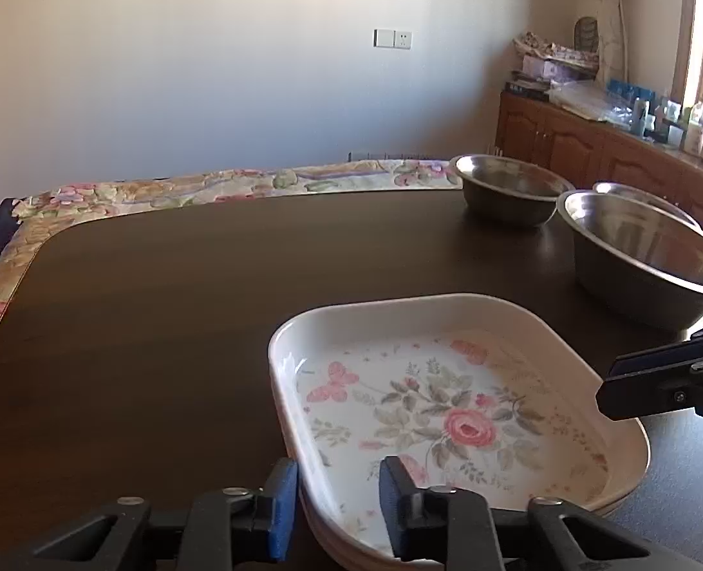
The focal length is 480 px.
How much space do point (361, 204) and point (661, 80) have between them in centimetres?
187.3

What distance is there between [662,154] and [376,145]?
4.049 feet

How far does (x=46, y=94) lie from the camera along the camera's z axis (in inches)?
63.22

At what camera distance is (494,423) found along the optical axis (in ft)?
0.609

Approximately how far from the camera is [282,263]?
13.38 inches

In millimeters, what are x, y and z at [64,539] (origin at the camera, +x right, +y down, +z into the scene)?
(-51, 43, 65)

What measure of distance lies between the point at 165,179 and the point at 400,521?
4.520ft

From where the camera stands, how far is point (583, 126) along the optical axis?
64.30 inches

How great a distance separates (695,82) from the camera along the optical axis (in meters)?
1.441

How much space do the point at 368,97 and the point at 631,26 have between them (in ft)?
4.113

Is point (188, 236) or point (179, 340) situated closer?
point (179, 340)

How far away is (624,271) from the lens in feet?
0.893

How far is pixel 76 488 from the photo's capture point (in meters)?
0.166

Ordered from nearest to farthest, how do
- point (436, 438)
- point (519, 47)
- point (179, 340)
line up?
point (436, 438) → point (179, 340) → point (519, 47)

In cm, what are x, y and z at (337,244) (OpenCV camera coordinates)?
(-1.1, -3.2, 37.2)

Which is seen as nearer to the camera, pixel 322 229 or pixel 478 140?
pixel 322 229

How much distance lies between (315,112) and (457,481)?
2.013m

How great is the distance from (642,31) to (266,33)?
1.585m

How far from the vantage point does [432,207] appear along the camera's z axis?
18.00 inches

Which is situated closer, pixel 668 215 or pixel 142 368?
pixel 142 368

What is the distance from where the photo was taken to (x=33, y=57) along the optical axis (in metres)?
1.508

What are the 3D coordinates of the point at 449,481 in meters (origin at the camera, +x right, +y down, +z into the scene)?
(0.036, 0.071, 0.163)

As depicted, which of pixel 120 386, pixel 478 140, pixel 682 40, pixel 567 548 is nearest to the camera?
pixel 567 548
